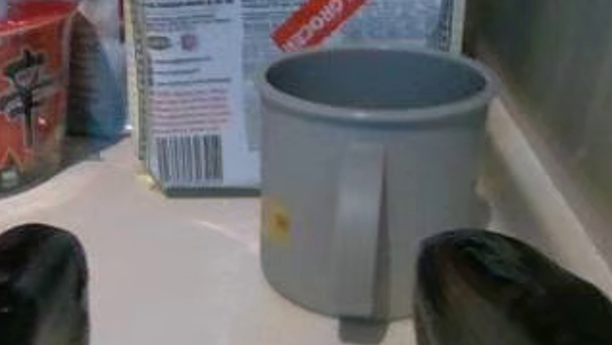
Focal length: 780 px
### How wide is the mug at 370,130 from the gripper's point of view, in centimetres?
Somewhere near 7.1 centimetres.

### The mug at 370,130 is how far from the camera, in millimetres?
Roughly 239 millimetres from the viewpoint.

